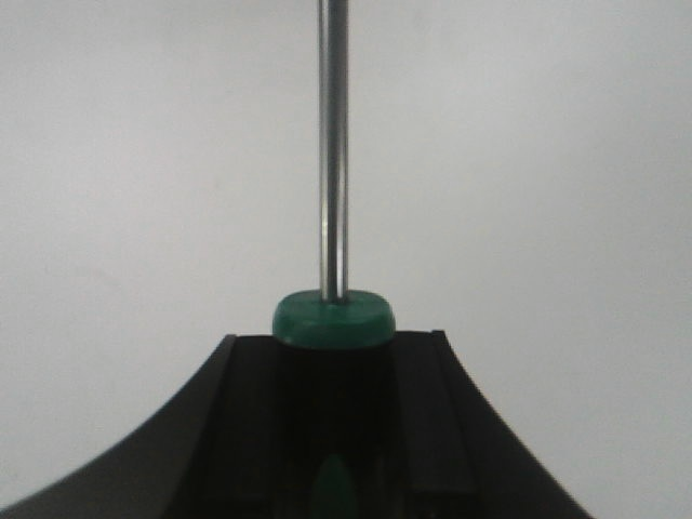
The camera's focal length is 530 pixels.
Input: I'd like the distance from the camera to the spot at (420,429). Round it.
Output: It's about 7 cm away.
Input: Range to the spot at (448,85)? Round it.
Output: Its depth is about 33 cm.
Input: How far does the spot at (143,391) lie from the point of view of this shot? Round it.
Output: Close to 28 cm.
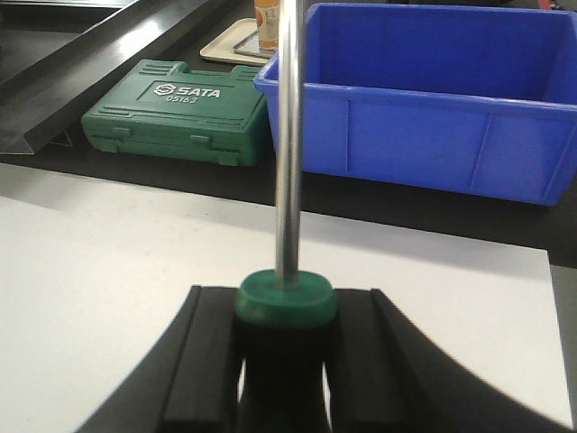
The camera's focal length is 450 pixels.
Input: I'd like the distance from the camera to the spot at (360,127). Round it.
Output: It's about 68 cm away.
Input: Range to the spot at (389,15)? Round it.
Output: Its depth is about 88 cm.
Input: How far does the spot at (392,335) lie from the point of view of this shot? Round it.
Output: Close to 9 cm.
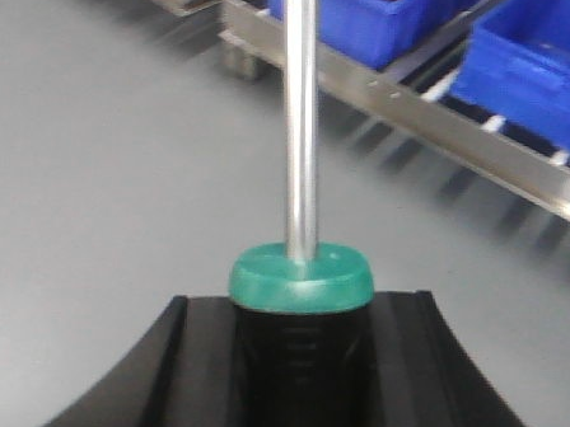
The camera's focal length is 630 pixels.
Input: I'd like the distance from the camera to the spot at (237,163). Round it.
Output: It's about 165 cm away.
Input: Range to the spot at (127,230)? Round it.
Output: Its depth is about 149 cm.
Input: How far does the spot at (241,73) lie from the point of view of this shot? Round it.
Output: Close to 185 cm.
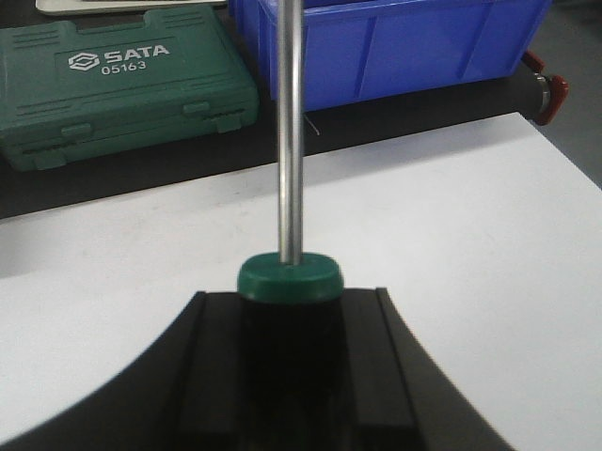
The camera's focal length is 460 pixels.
Input: I'd like the distance from the camera to the spot at (527,120). Round it.
Output: It's about 82 cm away.
Input: Range to the spot at (412,357)? Round it.
Output: Its depth is about 8 cm.
Input: How far does the spot at (77,119) lie from the point of view of this shot? Round it.
Output: Close to 60 cm.
